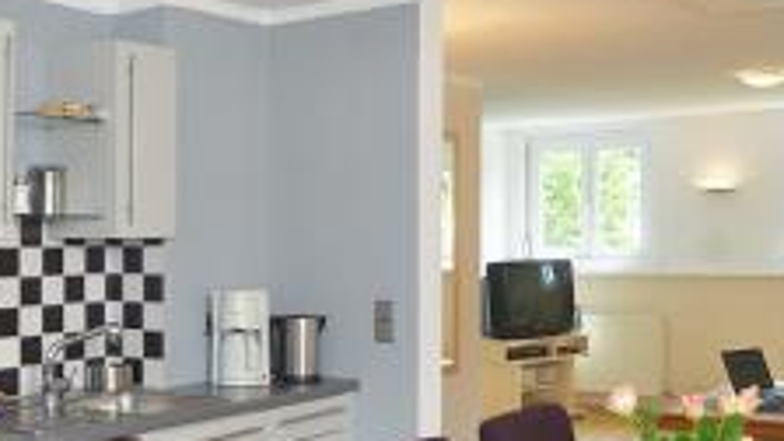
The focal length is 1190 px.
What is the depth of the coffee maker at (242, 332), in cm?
421.9
